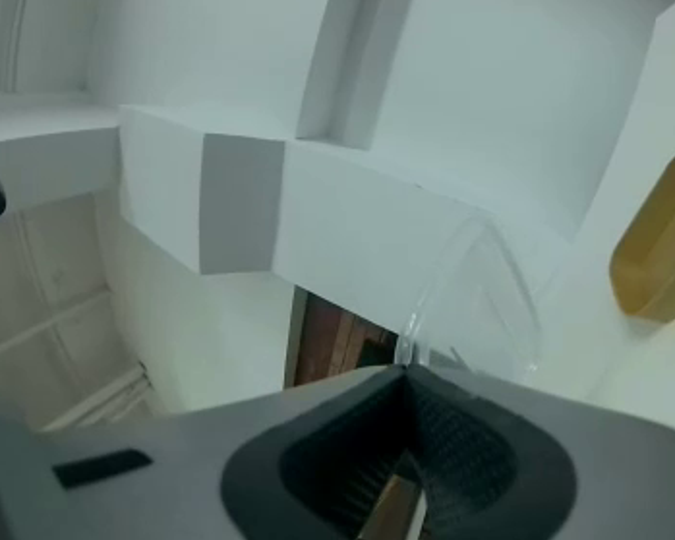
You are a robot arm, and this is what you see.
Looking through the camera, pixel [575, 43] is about 15.8 inches away.
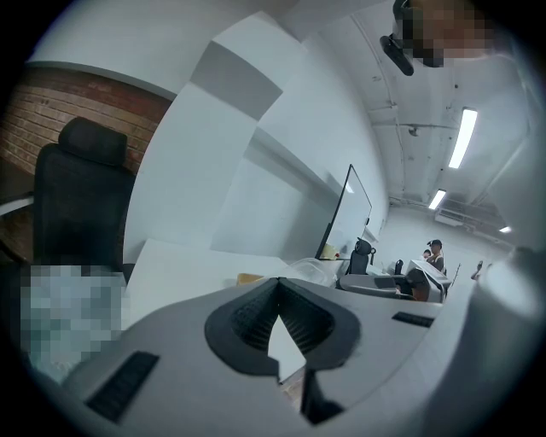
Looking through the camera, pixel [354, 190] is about 43.6 inches away.
